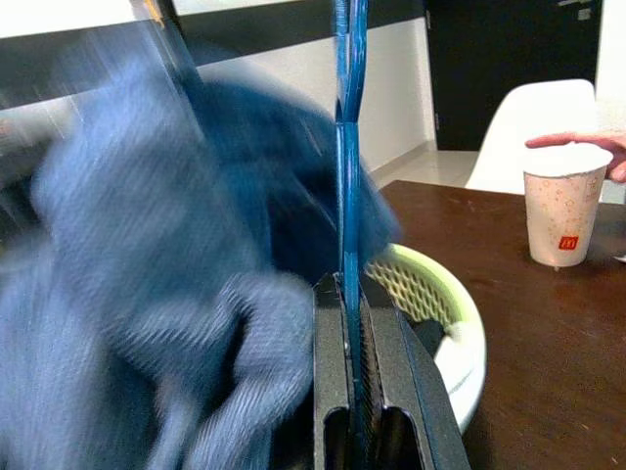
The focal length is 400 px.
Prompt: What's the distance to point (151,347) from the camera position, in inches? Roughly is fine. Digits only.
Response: 4

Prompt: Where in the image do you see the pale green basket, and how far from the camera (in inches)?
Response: (430,295), 13 inches

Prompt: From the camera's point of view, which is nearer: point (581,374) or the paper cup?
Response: point (581,374)

